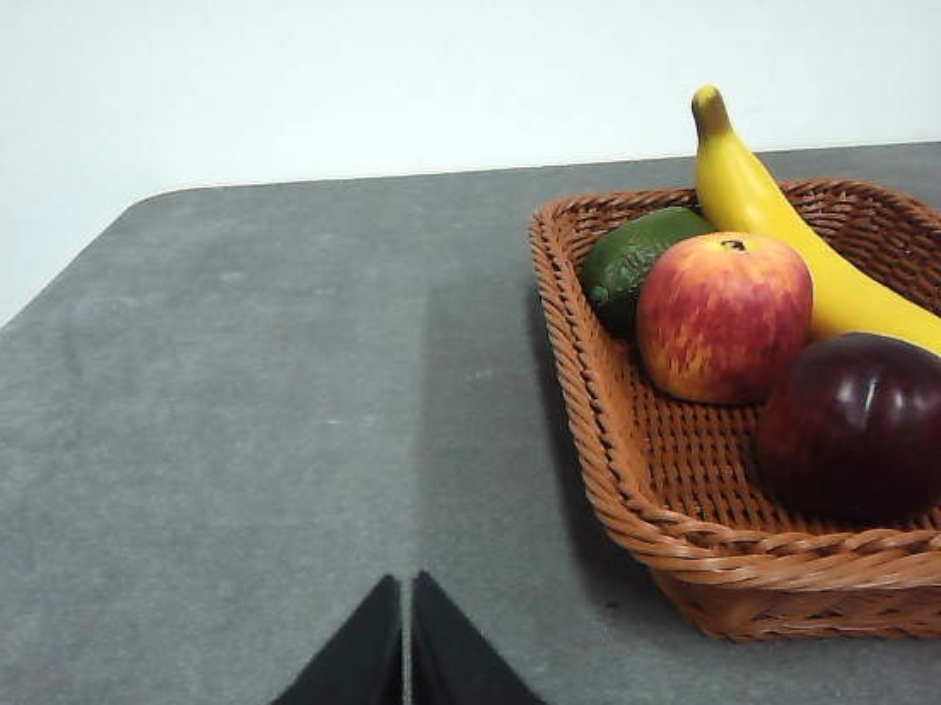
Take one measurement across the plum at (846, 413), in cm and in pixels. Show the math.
Physical size ≈ 6.4 cm
Edges: (846, 333), (846, 521)
Size in the image = 521 - 333 = 188 px
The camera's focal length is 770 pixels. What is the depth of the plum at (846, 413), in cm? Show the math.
Depth = focal length · physical size / size in the image = 770 · 6.4 / 188 = 26.2 cm
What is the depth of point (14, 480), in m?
0.349
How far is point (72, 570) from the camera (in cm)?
29.8
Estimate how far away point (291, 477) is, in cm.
33.8
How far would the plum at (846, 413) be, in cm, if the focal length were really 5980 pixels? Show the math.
Depth = focal length · physical size / size in the image = 5980 · 6.4 / 188 = 203.6 cm
